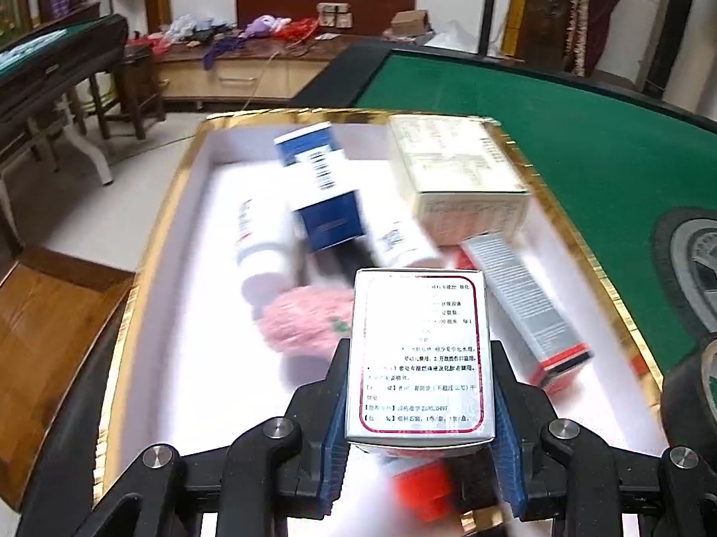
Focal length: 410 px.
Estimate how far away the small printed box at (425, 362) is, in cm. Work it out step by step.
Actual size: about 3.3 cm
Opposite edges: (349, 362), (490, 362)
Size in pixels = 490 - 349 = 141 px
Depth = focal length * actual size / size in pixels = 410 * 3.3 / 141 = 9.6 cm
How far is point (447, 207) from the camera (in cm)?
23.3
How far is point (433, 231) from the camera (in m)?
0.242
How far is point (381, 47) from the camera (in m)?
0.557
